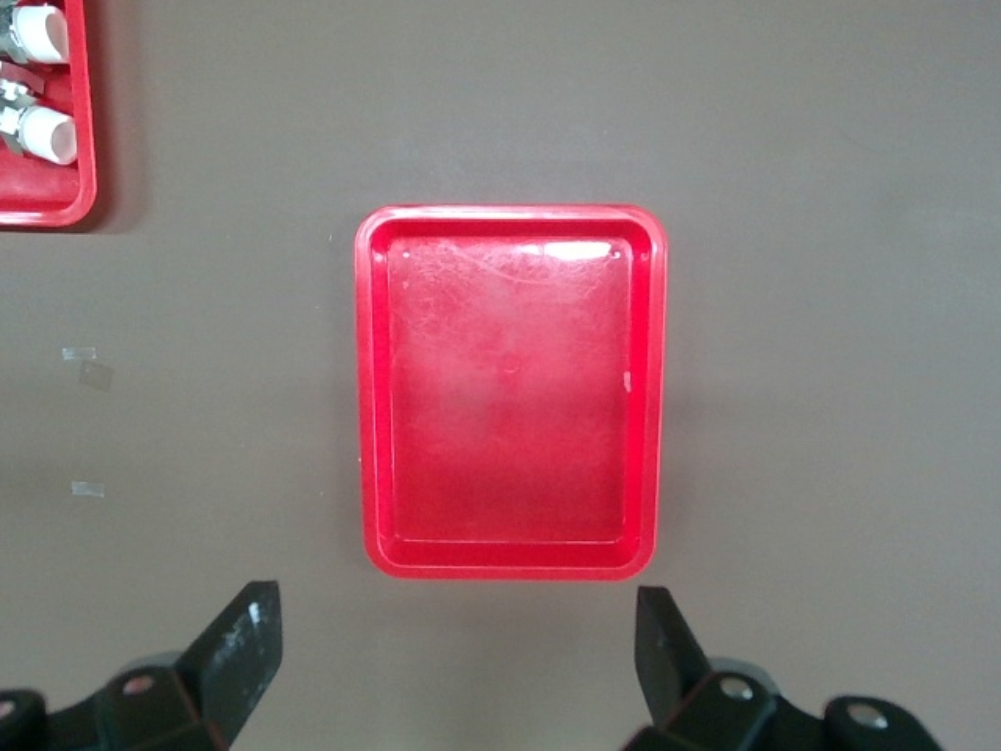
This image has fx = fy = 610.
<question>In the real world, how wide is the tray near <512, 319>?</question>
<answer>26.3 cm</answer>
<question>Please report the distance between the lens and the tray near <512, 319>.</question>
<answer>55.0 cm</answer>
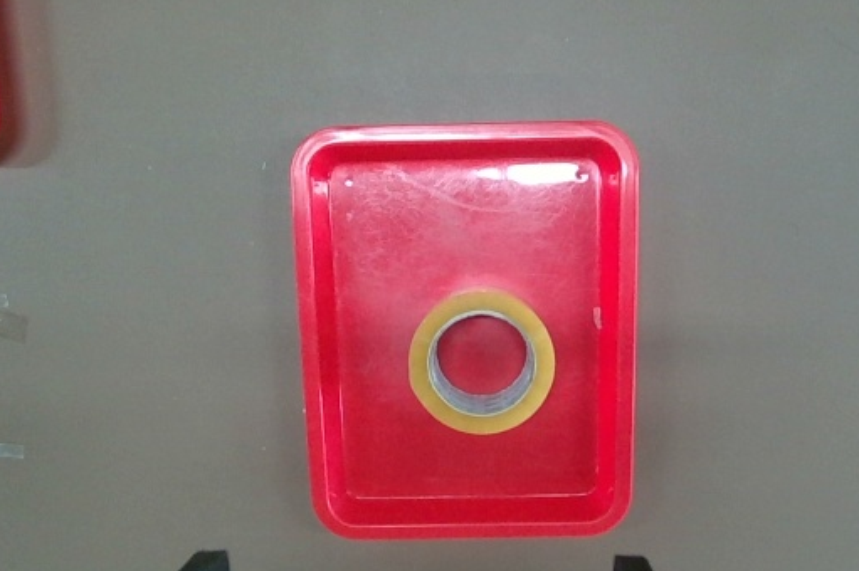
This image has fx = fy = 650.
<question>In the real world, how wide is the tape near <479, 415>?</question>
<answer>11.1 cm</answer>
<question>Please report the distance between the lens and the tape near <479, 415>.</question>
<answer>50.6 cm</answer>
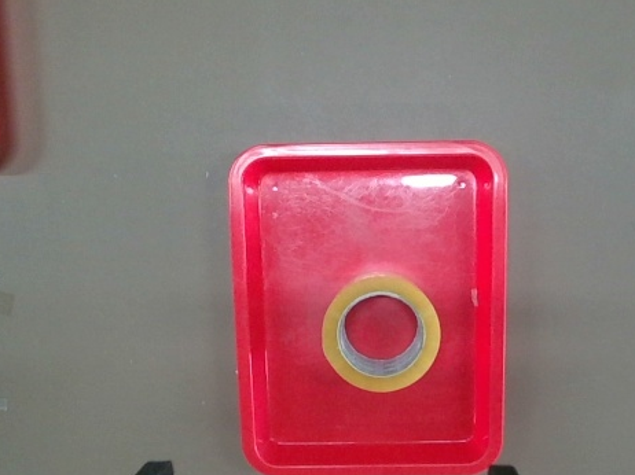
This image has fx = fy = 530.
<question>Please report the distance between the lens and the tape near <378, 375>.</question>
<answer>51.3 cm</answer>
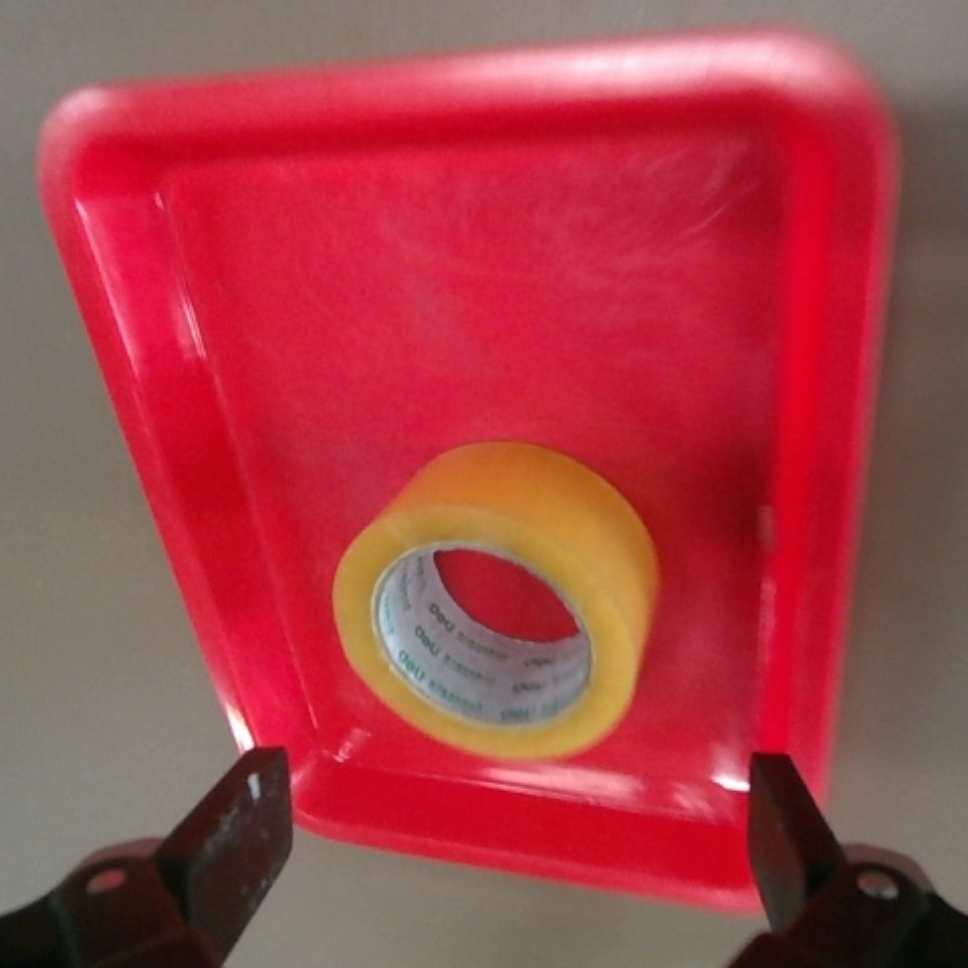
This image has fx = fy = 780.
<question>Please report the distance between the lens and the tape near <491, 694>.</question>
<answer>31.0 cm</answer>
